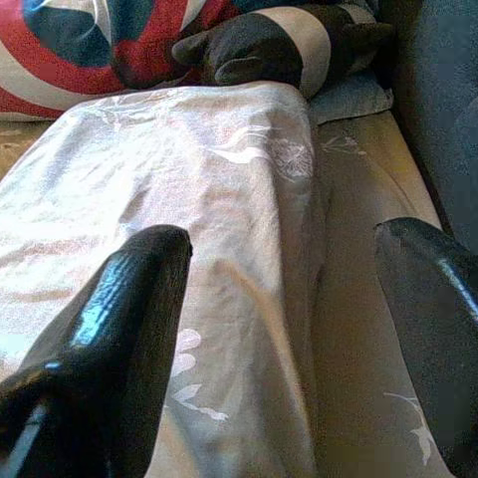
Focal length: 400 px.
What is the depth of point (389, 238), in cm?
9.5
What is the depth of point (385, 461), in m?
0.322
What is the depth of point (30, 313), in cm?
30.6
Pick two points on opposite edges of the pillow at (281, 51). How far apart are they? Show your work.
Real size ≈ 32.5 cm
Edge pixels: (172, 51), (375, 51)
Apparent size = 375 − 172 = 203 px
